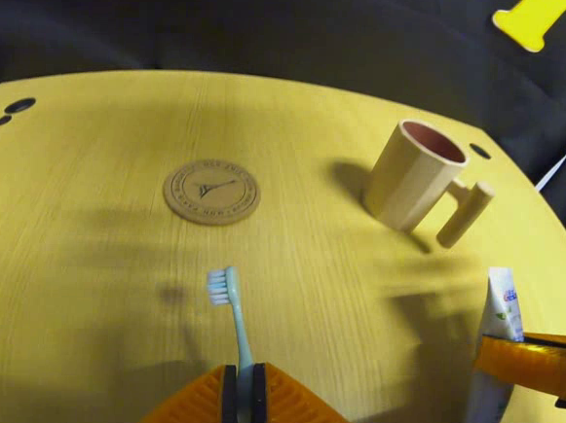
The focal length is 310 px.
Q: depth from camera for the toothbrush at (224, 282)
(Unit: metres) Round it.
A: Maybe 0.17 metres.
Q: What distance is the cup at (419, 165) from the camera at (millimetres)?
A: 238 millimetres, roughly.
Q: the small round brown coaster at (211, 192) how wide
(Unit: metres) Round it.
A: Best guess: 0.09 metres.
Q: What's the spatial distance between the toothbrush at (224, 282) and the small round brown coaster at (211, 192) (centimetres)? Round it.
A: Somewhere around 14 centimetres.
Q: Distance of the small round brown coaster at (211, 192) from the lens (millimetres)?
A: Roughly 288 millimetres from the viewpoint.
